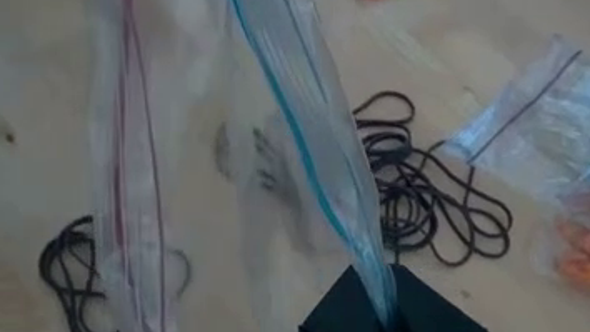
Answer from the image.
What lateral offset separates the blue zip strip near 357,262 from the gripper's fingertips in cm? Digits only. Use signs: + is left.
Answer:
+0.4
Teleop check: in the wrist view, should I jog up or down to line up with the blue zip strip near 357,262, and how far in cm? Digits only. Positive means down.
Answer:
-0.9
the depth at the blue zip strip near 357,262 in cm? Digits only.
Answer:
10.0
